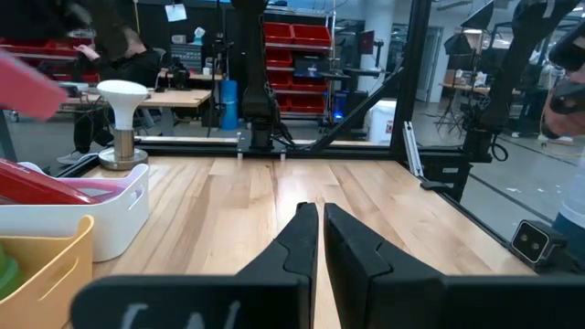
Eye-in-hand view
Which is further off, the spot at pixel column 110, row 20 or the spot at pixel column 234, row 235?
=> The spot at pixel column 234, row 235.
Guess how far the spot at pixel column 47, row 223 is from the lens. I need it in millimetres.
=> 318 millimetres.
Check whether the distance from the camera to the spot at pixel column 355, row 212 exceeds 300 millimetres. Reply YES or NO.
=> YES.
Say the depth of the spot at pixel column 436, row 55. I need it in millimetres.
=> 4007 millimetres.
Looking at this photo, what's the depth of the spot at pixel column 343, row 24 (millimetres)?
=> 3955 millimetres.
